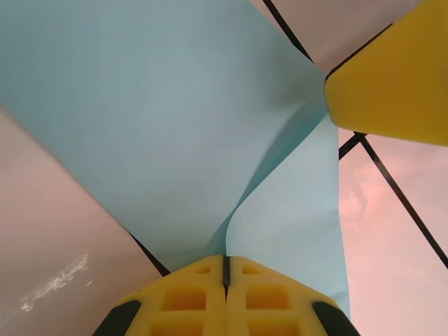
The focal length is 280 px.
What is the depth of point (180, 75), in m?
0.105
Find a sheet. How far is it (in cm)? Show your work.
Pixel: (175, 105)
Endpoints: (56, 157), (337, 157)
Size in pixels = 337 - 56 = 281 px
Actual size: about 10.9 cm
Distance from the camera = focal length * actual size / size in pixels = 280 * 10.9 / 281 = 10.9 cm
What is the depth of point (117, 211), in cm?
9.1
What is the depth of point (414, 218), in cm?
13.0
